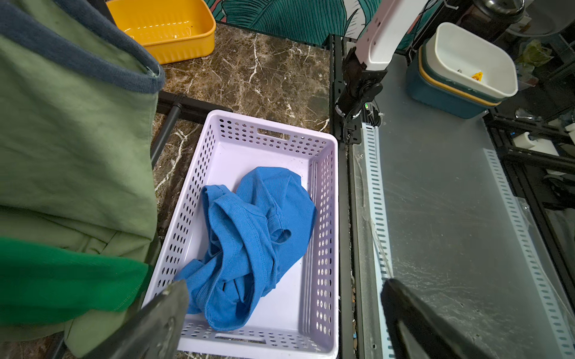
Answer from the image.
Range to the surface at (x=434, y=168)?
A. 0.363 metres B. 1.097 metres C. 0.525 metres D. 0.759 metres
C.
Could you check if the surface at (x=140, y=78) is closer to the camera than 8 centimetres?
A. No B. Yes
A.
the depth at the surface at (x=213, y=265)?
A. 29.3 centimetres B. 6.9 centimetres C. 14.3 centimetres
A.
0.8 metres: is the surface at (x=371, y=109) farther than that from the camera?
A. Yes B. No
B.
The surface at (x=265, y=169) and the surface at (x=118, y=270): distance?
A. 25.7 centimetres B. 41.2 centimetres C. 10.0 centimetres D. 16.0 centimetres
A.
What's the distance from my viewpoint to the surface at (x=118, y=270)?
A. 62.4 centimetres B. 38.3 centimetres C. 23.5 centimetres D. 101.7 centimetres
C.
